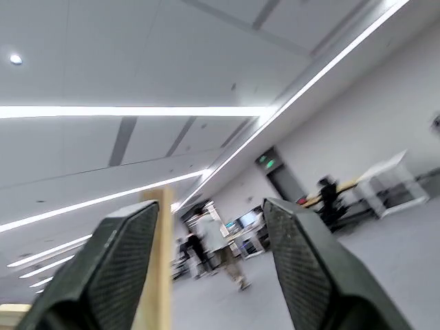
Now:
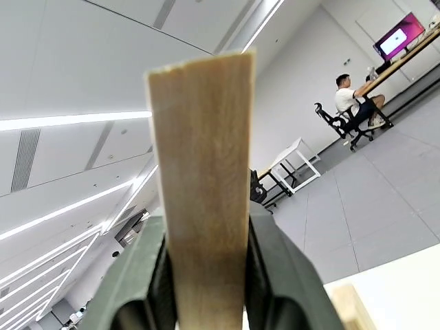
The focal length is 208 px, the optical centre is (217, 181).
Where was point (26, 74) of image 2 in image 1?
[132, 68]
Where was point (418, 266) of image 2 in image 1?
out of view
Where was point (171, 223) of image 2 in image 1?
moved
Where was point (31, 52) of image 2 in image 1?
[139, 48]
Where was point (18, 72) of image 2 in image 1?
[126, 66]
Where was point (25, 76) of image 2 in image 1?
[132, 70]
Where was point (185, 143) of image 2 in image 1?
moved
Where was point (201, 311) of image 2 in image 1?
out of view
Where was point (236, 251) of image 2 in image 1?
moved
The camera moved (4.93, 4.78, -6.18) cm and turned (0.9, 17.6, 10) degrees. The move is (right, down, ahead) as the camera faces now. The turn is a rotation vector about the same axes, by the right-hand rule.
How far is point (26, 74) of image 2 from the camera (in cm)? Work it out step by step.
In image 1: (132, 68)
Lens distortion: small
Corrected for the turn = (132, 68) rotated by (-0.9, -17.6, -10) degrees = (21, 74)
Disparity in x = 21 − 26 = -5 px, too small to triangulate
Estimated depth ≈ 153.3 cm
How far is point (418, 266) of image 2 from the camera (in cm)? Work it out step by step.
In image 1: out of view, so can't triangulate
Estimated depth ≈ 38.0 cm
